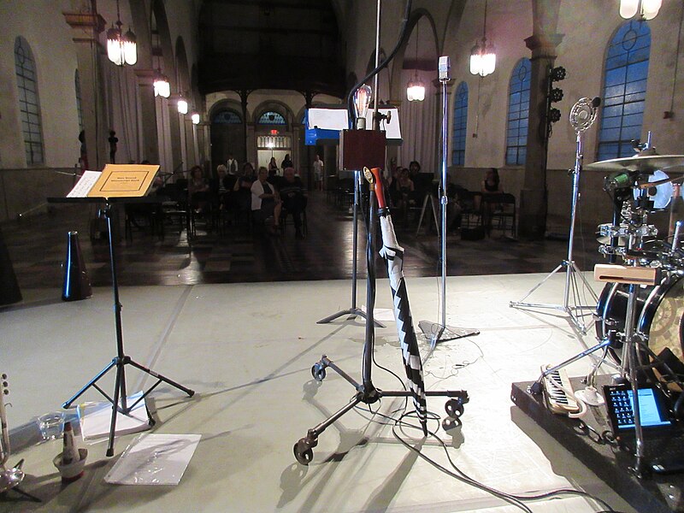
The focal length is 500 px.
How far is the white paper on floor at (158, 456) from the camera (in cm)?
202.0
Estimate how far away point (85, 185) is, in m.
2.363
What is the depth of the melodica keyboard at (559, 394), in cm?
222.7
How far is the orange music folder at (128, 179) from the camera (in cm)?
231.1
